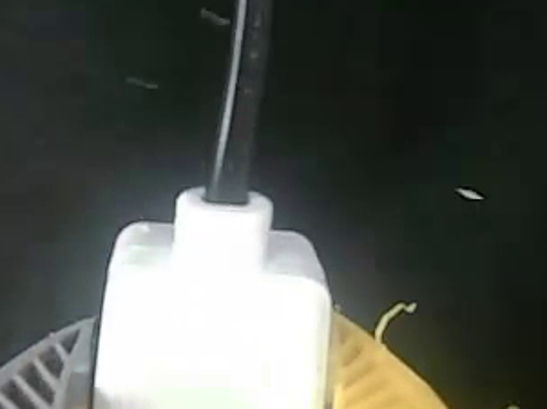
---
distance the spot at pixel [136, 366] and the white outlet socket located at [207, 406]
1.2 cm
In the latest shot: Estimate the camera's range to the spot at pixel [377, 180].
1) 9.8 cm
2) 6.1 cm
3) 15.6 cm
3)
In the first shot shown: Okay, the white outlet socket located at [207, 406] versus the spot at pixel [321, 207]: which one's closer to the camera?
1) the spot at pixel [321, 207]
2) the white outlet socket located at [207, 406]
2)
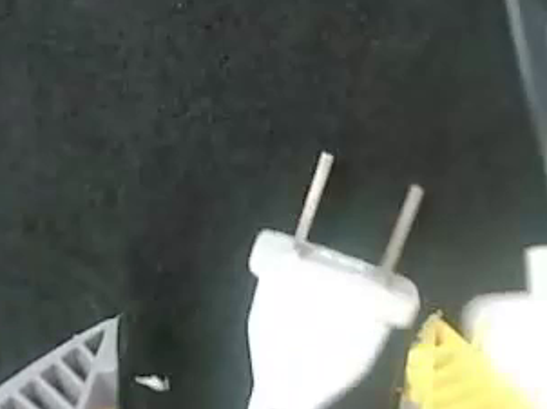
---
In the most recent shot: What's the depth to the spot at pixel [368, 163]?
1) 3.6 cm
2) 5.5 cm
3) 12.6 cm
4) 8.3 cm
3)
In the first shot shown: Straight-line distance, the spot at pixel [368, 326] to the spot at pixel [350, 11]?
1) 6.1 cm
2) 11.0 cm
1)
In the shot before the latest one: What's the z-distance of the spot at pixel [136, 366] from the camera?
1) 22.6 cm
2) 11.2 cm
2)
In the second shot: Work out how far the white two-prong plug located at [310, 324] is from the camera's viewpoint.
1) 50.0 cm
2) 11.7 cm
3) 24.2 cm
2)
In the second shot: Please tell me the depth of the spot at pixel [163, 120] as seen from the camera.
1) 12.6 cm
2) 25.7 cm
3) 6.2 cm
1)
